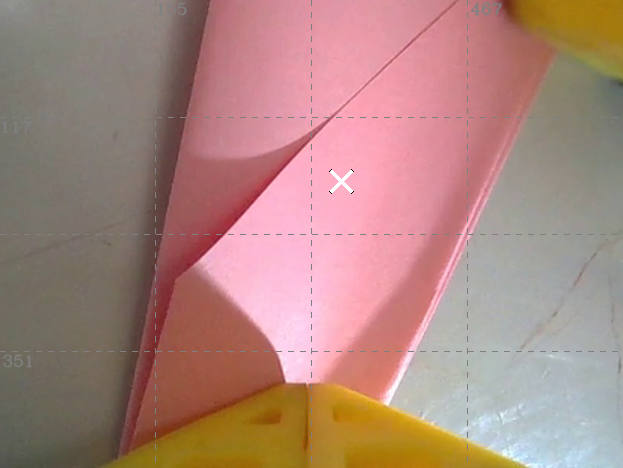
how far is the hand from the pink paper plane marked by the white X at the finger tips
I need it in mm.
37 mm
